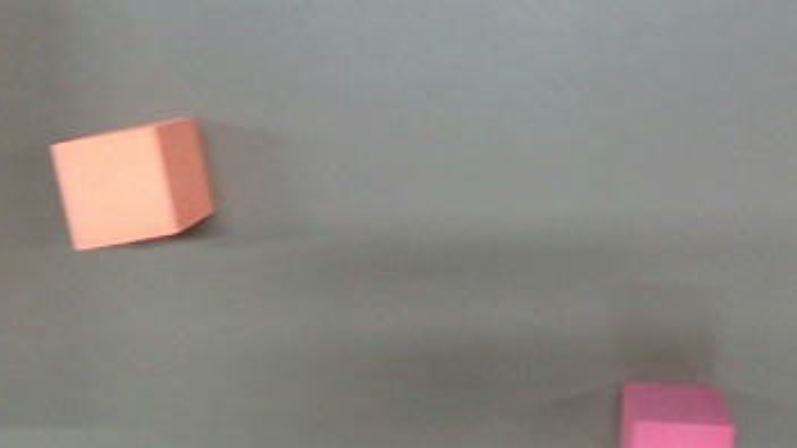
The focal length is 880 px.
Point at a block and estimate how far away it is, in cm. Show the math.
Location: (132, 184)
Edges: (62, 198), (205, 170)
Span in the image = √((205 − 62)² + (198 − 170)²) = 146 px
Actual span ≈ 8.0 cm
Distance = focal length × actual span / span in the image = 880 × 8.0 / 146 = 48.2 cm
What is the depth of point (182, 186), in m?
0.514
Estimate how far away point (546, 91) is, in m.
0.543
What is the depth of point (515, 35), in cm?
53.8
